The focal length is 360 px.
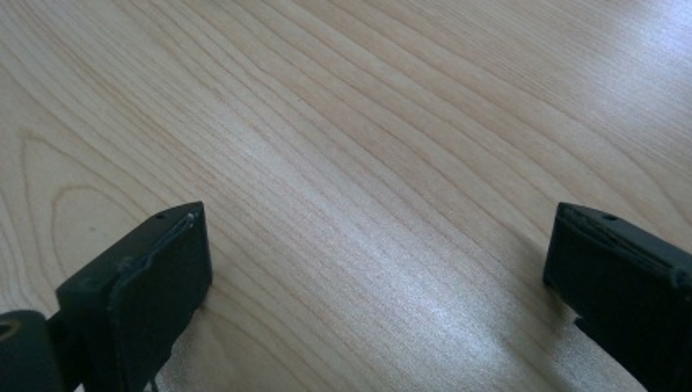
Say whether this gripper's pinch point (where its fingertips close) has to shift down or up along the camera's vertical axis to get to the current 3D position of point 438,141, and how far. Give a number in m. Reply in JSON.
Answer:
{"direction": "up", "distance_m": 0.025}

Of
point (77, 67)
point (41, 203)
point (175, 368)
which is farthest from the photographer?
point (77, 67)

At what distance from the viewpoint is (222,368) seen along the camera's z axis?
0.289 ft

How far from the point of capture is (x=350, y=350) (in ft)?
0.295

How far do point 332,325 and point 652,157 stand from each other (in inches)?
4.54

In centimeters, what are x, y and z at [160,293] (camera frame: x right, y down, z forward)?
(-3.4, 1.8, 6.5)

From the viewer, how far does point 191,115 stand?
12.4 centimetres

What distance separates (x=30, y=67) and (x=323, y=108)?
0.378 ft

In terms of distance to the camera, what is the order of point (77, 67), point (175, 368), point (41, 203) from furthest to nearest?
point (77, 67) > point (41, 203) > point (175, 368)

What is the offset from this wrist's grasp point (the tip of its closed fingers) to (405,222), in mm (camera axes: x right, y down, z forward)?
(9, 2, -7)

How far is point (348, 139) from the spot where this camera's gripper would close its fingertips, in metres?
0.027

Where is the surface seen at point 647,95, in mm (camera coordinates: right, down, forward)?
(108, -36, 127)

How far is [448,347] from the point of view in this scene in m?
0.090

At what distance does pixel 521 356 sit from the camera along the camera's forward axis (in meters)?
0.089

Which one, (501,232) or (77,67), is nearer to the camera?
(501,232)

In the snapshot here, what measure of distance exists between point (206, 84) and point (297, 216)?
0.065 m

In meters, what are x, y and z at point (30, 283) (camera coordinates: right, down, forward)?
(-0.088, 0.024, 0.098)

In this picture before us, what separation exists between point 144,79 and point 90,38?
36 millimetres

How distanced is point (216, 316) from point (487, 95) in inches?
4.48

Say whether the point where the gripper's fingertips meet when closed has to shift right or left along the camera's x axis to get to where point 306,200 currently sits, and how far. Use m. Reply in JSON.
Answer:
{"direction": "left", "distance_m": 0.021}

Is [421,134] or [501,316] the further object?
[421,134]

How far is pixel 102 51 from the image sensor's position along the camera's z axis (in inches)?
5.46

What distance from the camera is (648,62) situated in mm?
134

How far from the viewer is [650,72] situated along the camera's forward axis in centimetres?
13.1

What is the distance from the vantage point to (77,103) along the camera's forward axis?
0.127 m

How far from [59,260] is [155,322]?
2.37 inches

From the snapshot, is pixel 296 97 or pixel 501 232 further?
pixel 296 97
